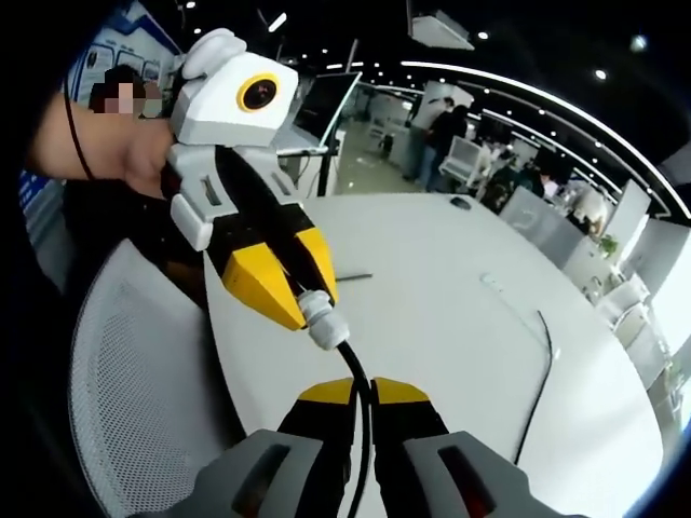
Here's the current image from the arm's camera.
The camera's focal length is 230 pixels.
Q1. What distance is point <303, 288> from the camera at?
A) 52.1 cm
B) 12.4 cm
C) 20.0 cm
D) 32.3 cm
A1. B

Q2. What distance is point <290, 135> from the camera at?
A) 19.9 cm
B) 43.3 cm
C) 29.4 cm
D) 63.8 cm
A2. D

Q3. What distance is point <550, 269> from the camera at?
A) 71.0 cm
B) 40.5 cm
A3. A

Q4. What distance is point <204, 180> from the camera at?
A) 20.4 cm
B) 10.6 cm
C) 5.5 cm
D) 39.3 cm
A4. B

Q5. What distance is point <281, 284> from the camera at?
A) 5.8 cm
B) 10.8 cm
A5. B

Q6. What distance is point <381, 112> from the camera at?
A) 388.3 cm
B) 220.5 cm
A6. A

